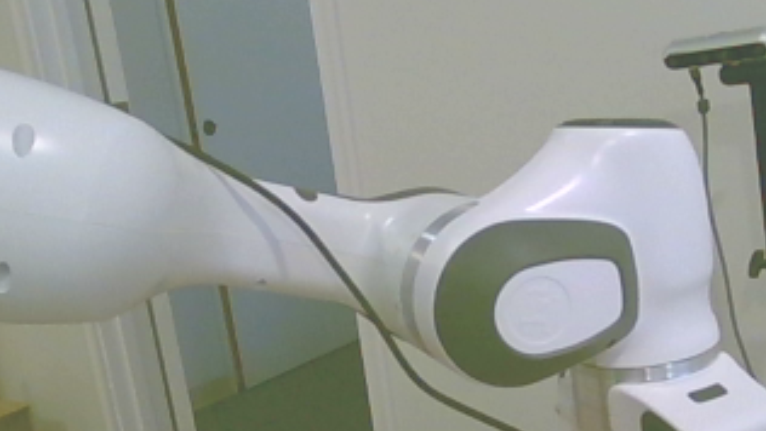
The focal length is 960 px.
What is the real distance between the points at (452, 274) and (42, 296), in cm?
18.6
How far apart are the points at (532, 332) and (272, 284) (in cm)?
16.0
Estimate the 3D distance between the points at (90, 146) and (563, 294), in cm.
22.6
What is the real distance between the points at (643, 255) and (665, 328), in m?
0.04
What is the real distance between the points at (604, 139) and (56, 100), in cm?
26.2
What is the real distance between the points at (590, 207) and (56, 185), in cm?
25.4
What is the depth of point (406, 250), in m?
0.52
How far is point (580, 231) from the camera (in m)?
0.47
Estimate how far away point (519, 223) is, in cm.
46.8
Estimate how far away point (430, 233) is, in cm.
50.1
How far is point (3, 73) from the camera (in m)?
0.39
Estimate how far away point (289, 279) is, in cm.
54.7
